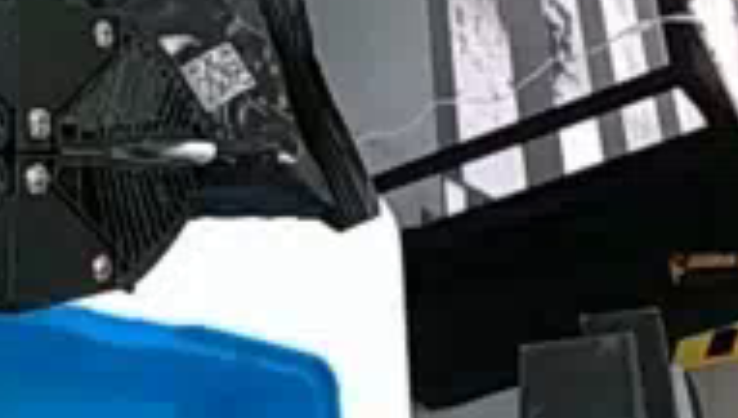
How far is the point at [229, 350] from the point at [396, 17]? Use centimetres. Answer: 203.5 centimetres.
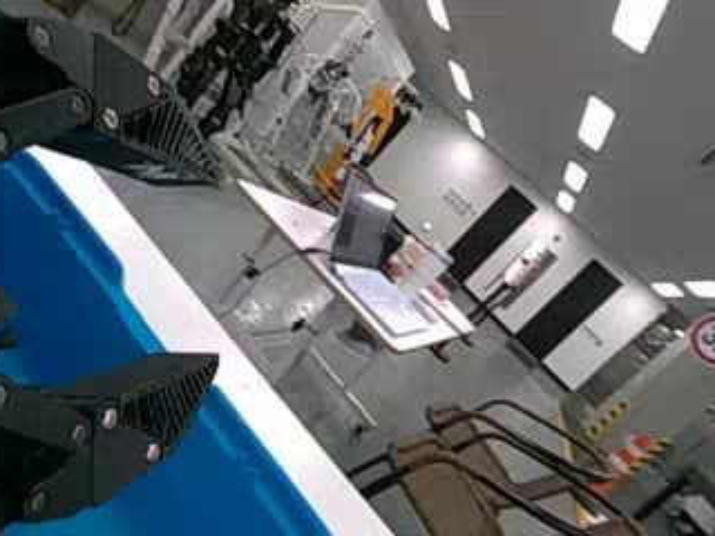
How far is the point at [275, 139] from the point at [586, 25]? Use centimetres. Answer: 323.2 centimetres.
